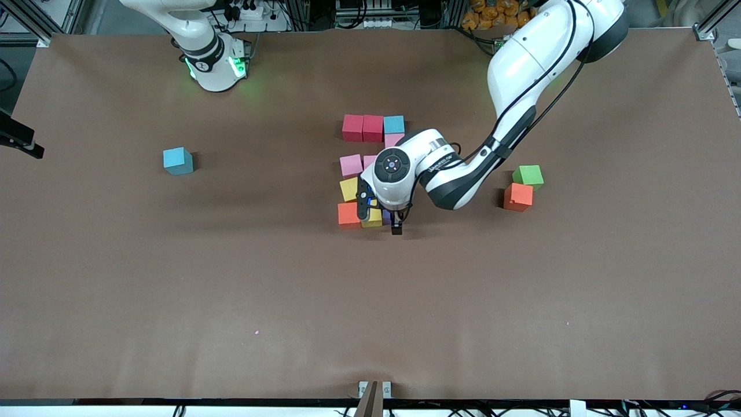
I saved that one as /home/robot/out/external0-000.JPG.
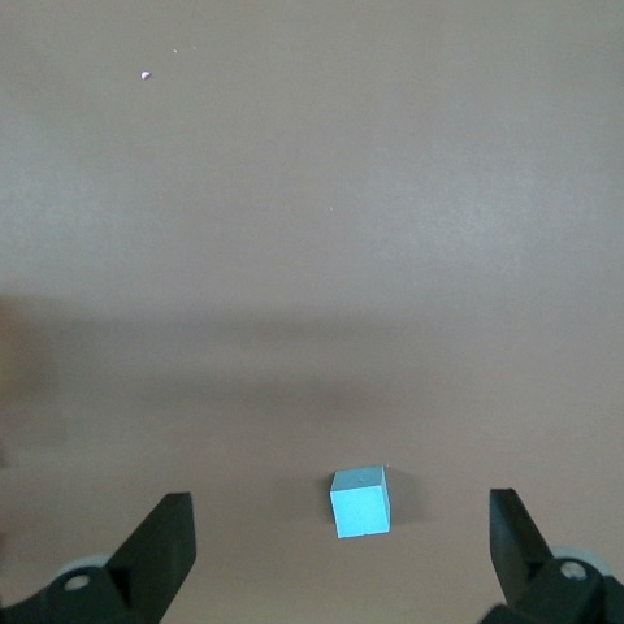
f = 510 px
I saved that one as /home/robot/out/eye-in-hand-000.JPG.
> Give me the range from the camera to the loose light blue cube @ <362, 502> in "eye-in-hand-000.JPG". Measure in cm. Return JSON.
{"value_cm": 58.2}
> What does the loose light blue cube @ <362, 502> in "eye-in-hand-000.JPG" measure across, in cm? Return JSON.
{"value_cm": 6.6}
